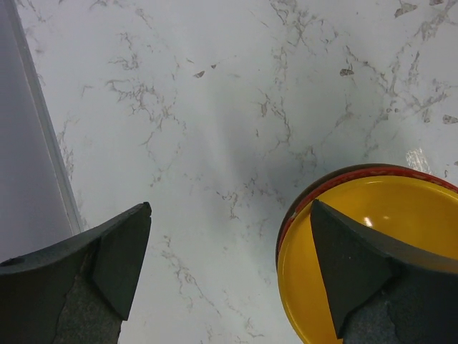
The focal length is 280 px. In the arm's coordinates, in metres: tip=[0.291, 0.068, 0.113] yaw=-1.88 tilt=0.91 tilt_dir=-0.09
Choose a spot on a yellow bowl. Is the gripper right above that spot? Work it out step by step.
Yellow bowl: at (413, 211)
Spot straight below the gripper: (262, 193)
Offset right in the picture ≈ 0.099 m
Offset up in the picture ≈ -0.003 m
Picture right, in the arm's axes = (cos(yaw), sin(yaw)) = (cos(-1.88), sin(-1.88)) = (-0.304, -0.953)
Picture up, in the arm's axes = (-sin(yaw), cos(yaw)) = (0.953, -0.304)
Move = offset right × picture right + offset up × picture up = 0.099 × (-0.304, -0.953) + (-0.003) × (0.953, -0.304) = (-0.033, -0.093) m
Goal = tip + move = (0.291, 0.068) + (-0.033, -0.093) = (0.258, -0.025) m
Distance to move = √((-0.033)² + (-0.093)²) = 0.099 m
Lined up (within 0.02 m)? 0.099 ≥ 0.02, so no
